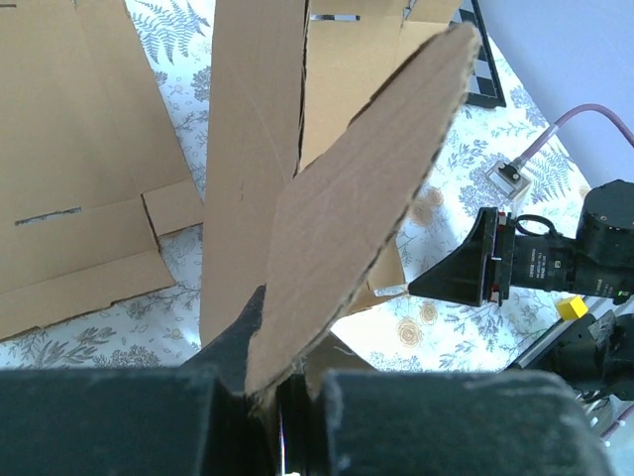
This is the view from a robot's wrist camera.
[request] Give me the difference in range between the surface at (111, 34) and the surface at (360, 216), the first being farther. Measure in meters. Use a full sentence.
[reply] In this image, the surface at (111, 34) is behind the surface at (360, 216) by roughly 0.42 m.
[request] Distance of the surface at (180, 215) relative to the surface at (378, 394), in meters? Use a full sentence.
[reply] The direct distance between the surface at (378, 394) and the surface at (180, 215) works out to 0.43 m.
[request] Would the surface at (514, 309) be more than 0.2 m from the camera in this shot?
[reply] yep
[request] depth of the surface at (8, 172)
Measure in meters. Use a full sentence.
[reply] Seen from the camera, the surface at (8, 172) lies at a depth of 0.40 m.
[request] How much distance separates the camera from the surface at (180, 215), in meters? Use a full sentence.
[reply] The depth of the surface at (180, 215) is 0.44 m.
[request] Please tell me whether the surface at (42, 263) or the surface at (378, 394) is farther from the camera. Use a full sentence.
[reply] Of the pair the surface at (42, 263) and the surface at (378, 394), the one farther out is the surface at (42, 263).
[request] Measure the straight-line distance from the surface at (42, 263) to the surface at (514, 309). Measure in meters. Use a full sentence.
[reply] The distance from the surface at (42, 263) to the surface at (514, 309) is 0.59 m.
